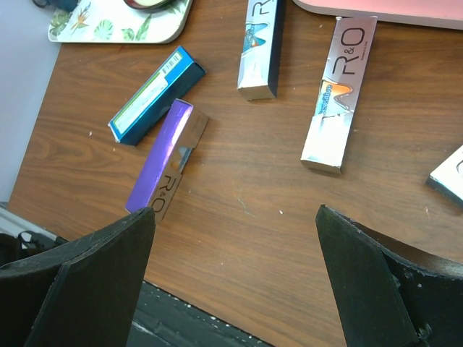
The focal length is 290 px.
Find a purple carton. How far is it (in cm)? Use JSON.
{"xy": [185, 122], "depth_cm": 41.7}
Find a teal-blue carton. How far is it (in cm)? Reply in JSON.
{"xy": [179, 74], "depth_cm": 45.2}
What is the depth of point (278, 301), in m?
0.355
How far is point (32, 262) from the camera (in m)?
0.077
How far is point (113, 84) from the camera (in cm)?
58.3
